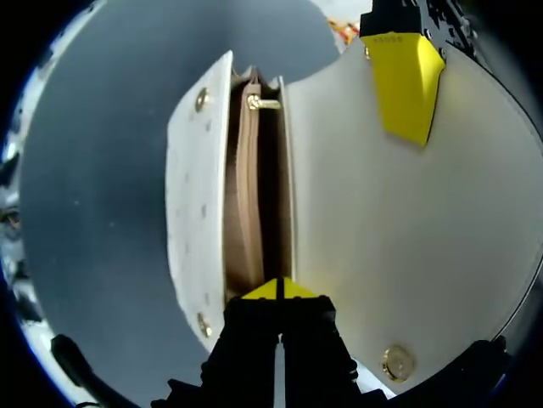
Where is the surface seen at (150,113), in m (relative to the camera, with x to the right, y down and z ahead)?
(-0.145, -0.110, 0.143)

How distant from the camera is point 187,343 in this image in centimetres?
17.0

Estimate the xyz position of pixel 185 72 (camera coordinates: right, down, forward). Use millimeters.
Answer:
(-121, -180, 159)

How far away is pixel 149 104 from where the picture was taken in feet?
0.461

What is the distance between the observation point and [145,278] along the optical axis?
148 mm

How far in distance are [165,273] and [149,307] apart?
51mm

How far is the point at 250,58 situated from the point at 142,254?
1.045ft

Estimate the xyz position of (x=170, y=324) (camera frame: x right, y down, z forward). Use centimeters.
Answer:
(-13.3, 13.9, 16.0)

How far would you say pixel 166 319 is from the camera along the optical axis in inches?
6.23

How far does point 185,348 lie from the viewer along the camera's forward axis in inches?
6.56

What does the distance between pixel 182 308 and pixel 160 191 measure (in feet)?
0.458

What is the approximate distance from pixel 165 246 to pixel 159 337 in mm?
125

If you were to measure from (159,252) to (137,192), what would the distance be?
6.7 centimetres

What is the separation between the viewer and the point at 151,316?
146 millimetres

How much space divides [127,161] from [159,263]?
0.381 ft

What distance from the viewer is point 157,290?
156 mm

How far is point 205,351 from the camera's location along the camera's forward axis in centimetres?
18.4

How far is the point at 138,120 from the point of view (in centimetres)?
13.6
